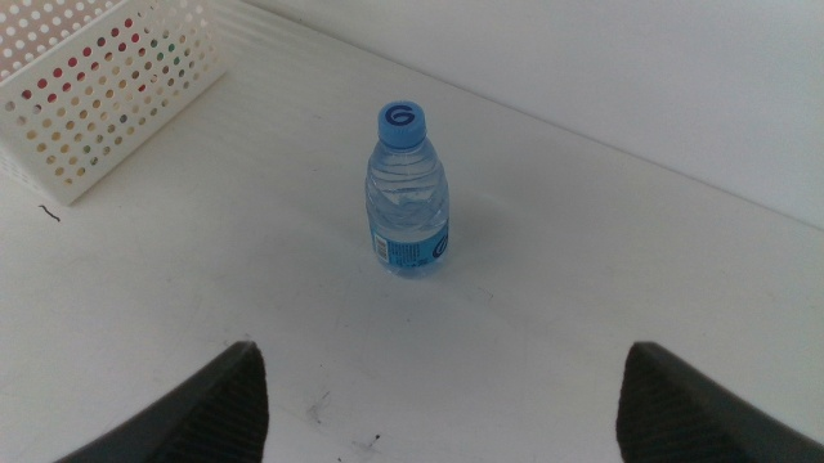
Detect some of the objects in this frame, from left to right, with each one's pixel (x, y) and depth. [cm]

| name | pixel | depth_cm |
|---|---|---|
| white perforated plastic basket | [84, 84] | 49.8 |
| blue plastic water bottle | [407, 205] | 41.7 |

